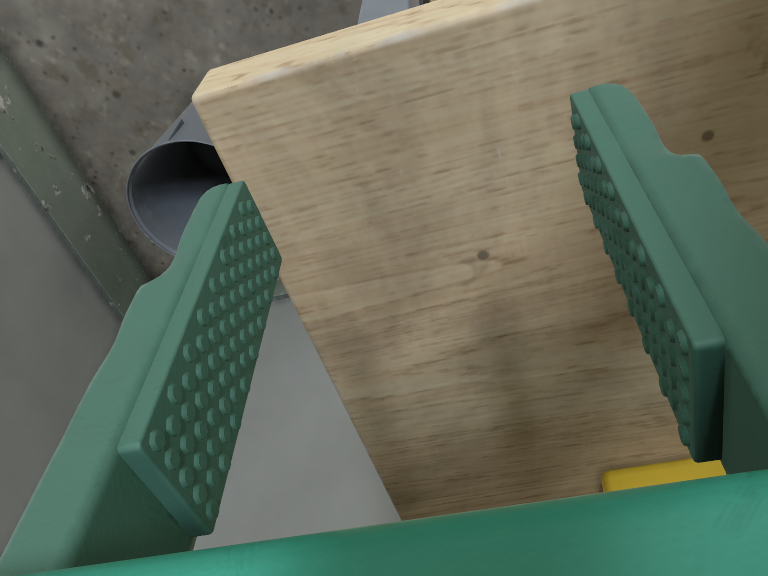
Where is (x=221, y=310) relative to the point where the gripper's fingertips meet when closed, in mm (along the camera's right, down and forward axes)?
(-35, 30, -28)

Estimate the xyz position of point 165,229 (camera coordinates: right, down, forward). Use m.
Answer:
(-0.387, -0.104, 1.164)

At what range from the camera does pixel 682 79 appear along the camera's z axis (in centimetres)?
29.6

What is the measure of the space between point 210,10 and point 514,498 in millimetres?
1002

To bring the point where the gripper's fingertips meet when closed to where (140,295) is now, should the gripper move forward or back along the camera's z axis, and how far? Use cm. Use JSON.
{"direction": "back", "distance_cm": 3.1}

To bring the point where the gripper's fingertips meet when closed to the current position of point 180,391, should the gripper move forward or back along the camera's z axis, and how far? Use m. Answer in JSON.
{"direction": "back", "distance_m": 0.048}

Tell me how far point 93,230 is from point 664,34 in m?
1.288

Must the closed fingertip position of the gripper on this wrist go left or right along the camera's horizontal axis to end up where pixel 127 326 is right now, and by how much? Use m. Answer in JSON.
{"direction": "left", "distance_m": 0.048}

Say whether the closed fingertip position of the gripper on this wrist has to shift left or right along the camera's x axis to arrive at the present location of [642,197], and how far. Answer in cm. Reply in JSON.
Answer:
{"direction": "right", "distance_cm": 3.1}

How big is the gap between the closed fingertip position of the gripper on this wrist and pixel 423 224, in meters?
0.205

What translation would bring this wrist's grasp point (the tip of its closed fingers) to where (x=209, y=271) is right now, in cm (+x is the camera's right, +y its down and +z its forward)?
(-3.7, 2.3, -2.9)

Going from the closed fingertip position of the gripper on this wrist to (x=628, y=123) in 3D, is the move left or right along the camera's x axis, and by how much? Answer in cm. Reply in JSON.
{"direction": "right", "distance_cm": 3.4}

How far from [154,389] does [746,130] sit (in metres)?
0.311

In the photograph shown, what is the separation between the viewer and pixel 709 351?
0.234ft

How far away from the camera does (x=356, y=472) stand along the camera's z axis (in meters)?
0.952

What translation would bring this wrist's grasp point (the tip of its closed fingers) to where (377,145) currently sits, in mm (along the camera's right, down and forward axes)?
(-9, -43, 176)

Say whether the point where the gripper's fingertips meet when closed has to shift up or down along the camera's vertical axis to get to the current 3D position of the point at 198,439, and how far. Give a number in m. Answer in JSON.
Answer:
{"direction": "down", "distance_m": 0.049}

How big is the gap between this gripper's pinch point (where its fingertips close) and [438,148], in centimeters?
18.2

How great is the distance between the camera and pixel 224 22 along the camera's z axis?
116.2 cm

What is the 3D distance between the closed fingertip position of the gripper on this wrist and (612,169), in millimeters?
52
